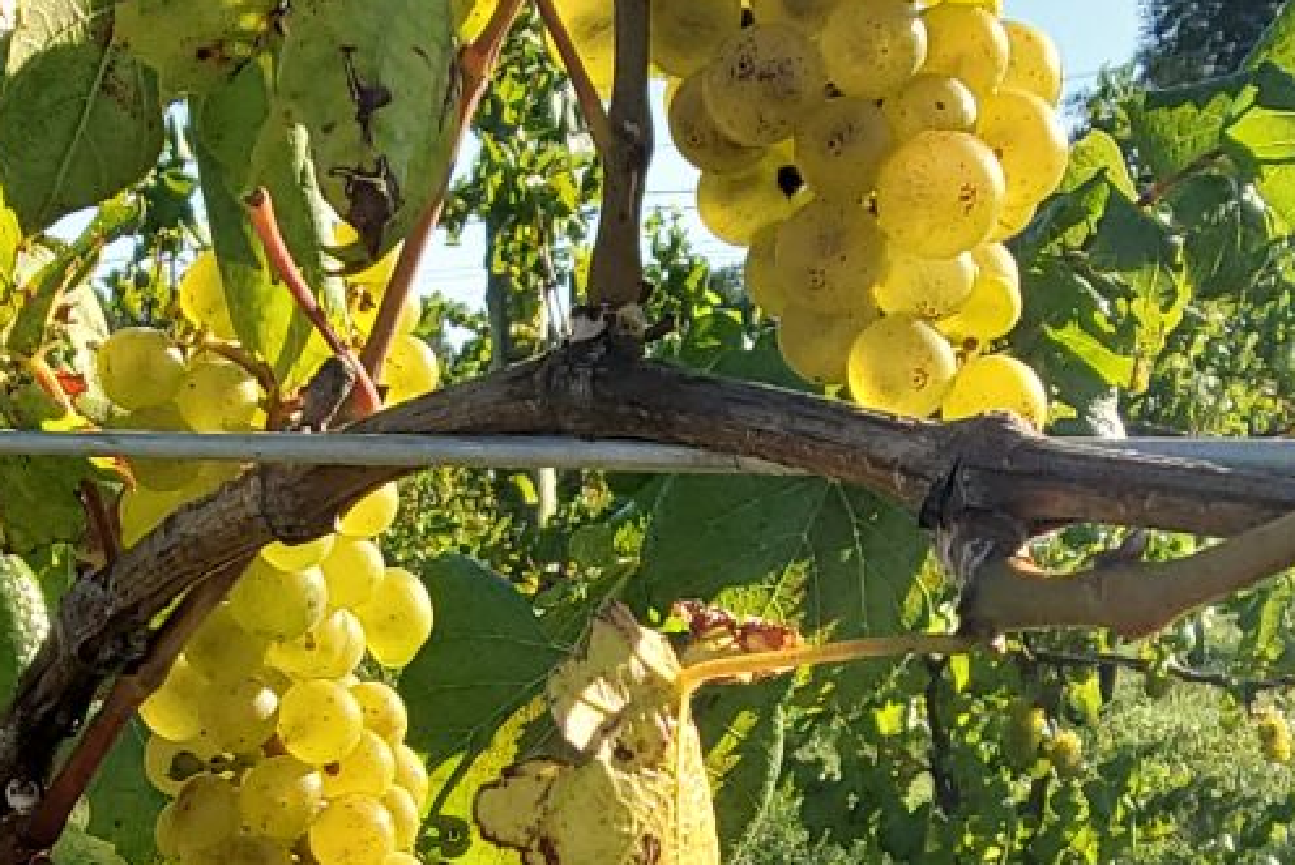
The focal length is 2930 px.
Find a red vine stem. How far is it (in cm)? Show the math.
Pixel: (309, 301)
Endpoints: (249, 197), (377, 408)
Span in the image = √((377 - 249)² + (408 - 197)²) = 247 px
Physical span ≈ 4.0 cm
Distance from the camera = focal length · physical span / span in the image = 2930 · 4.0 / 247 = 47.4 cm
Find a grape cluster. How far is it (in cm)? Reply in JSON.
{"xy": [285, 730], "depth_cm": 56.2}
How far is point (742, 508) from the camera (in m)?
0.59
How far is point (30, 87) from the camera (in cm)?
45.4
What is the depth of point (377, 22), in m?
0.42
